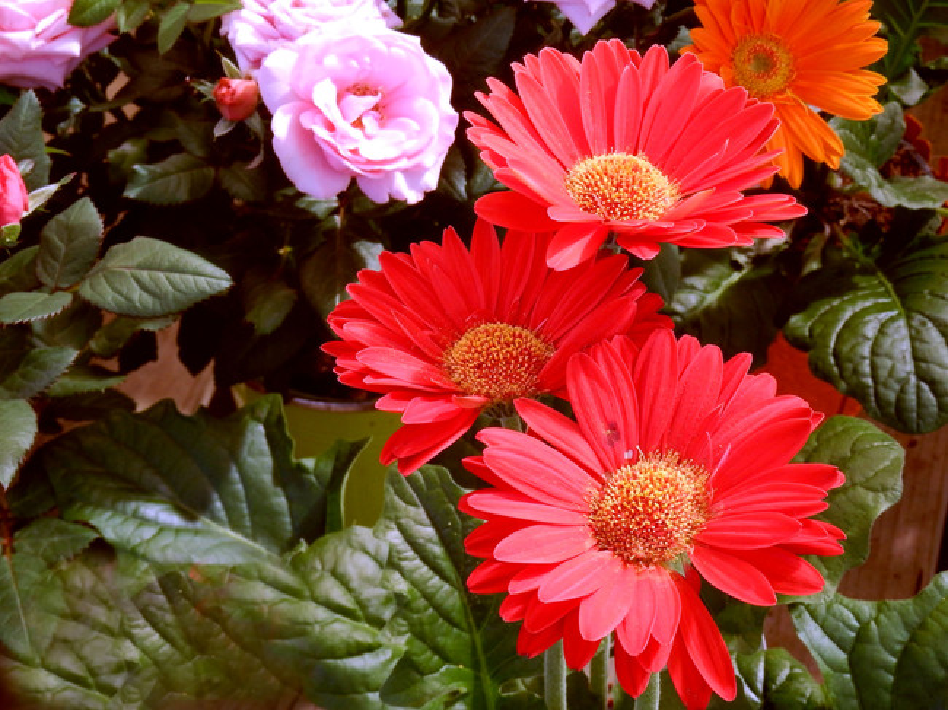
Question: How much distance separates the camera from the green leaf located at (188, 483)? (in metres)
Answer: The green leaf located at (188, 483) sits about 0.479 m away.

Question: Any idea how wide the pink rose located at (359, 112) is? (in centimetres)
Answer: That'd be about 5.9 cm.

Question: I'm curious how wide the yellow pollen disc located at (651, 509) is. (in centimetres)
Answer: Best guess: 2.8 cm.

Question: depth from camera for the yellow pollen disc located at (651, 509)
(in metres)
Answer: The camera is 0.338 m from the yellow pollen disc located at (651, 509).

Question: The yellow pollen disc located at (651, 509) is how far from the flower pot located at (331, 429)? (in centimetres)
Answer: About 24.6 cm, straight-line.

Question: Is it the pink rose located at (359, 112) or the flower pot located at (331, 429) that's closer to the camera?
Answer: The pink rose, by the look of it.

